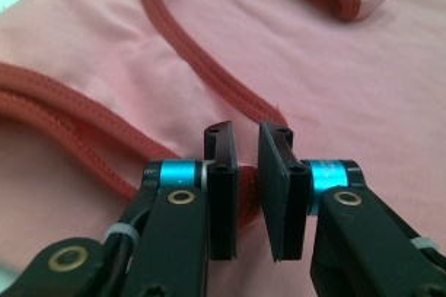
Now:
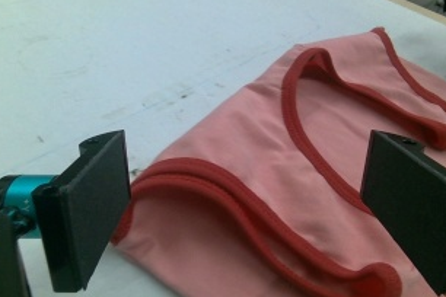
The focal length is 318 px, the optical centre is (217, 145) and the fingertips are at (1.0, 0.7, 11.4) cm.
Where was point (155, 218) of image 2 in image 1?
out of view
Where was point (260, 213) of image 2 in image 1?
[95, 121]
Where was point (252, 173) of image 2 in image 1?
[92, 73]
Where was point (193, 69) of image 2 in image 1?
out of view
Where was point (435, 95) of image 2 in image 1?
out of view
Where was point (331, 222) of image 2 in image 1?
[194, 119]
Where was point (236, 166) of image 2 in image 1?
[51, 62]
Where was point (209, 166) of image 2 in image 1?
out of view
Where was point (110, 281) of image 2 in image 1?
out of view
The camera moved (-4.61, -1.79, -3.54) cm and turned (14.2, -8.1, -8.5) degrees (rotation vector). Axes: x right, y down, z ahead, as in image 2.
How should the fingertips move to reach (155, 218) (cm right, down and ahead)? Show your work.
Same point in image 1: out of view, so can't triangulate
Depth ~ 14.5 cm
Right of the camera = (x - centre x) * depth / focal length = (155 - 217) * 14.5 / 318 = -2.8 cm
Down from the camera = (y - centre y) * depth / focal length = (218 - 145) * 14.5 / 318 = 3.3 cm
Offset = (right, down, depth) - fingertips = (-2.8, 3.3, 14.5) - (1.0, 0.7, 11.4) = (-3.8, 2.6, 3.1) cm
Would closing now pinch that exact spot? no
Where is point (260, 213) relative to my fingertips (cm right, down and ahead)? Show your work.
Same point in image 1: (95, 121)
Lens distortion: small
Corrected for the turn = (95, 121) rotated by (-14.2, 8.1, 8.5) degrees = (143, 186)
Parallax in x = 143 - 260 = -117 px
Pixels from centre = 143 - 217 = -74 px
Depth = (focal length * move right - pixels from centre * move ahead) / parallax = (318 * (-4.61) - (-74) * (-3.54)) / (-117) = (-1465.98 - 261.96) / (-117) = -1727.94 / (-117) = 14.8 cm
Right of the camera = (x - centre x) * depth / focal length = (260 - 217) * 14.8 / 318 = 2.0 cm
Down from the camera = (y - centre y) * depth / focal length = (213 - 145) * 14.8 / 318 = 3.2 cm
Offset = (right, down, depth) - fingertips = (2.0, 3.2, 14.8) - (1.0, 0.7, 11.4) = (1.0, 2.5, 3.4) cm
Would closing now pinch that exact spot? no
